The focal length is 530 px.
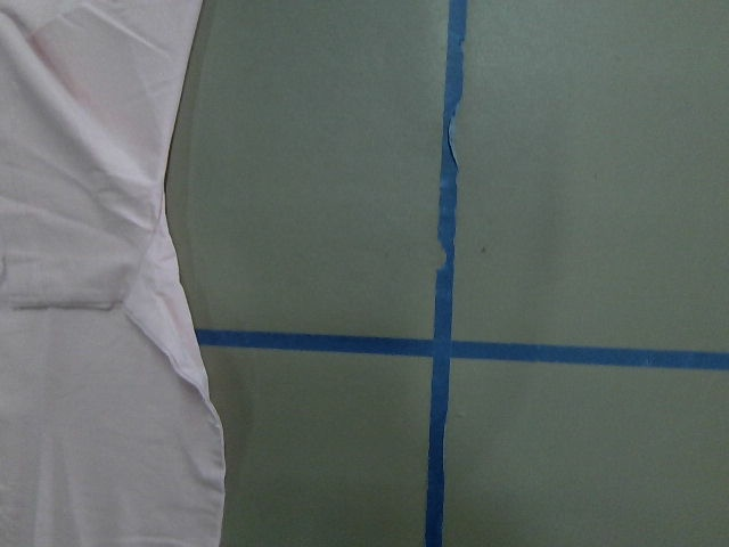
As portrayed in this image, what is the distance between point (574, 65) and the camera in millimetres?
295

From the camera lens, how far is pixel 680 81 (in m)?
0.290

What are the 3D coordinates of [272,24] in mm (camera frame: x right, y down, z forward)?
(-55, -145, 309)

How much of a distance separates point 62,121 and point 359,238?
0.638ft

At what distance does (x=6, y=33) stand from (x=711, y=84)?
1.362 ft

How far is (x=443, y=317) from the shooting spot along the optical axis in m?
0.299

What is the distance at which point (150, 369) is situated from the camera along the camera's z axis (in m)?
0.312

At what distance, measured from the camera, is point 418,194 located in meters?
0.301

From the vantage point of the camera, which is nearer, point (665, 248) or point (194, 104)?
point (665, 248)

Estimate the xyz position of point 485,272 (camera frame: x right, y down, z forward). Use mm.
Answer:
(68, 1, 297)

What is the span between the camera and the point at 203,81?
312 mm

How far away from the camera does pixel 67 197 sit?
12.43 inches

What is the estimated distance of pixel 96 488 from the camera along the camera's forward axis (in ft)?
1.028

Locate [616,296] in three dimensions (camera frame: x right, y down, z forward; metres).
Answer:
(0.139, 0.014, 0.292)

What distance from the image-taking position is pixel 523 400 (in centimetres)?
29.5

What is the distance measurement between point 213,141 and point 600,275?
23.5 centimetres

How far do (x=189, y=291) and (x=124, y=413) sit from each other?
0.270ft

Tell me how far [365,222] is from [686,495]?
0.764 ft

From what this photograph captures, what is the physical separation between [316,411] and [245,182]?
140 millimetres
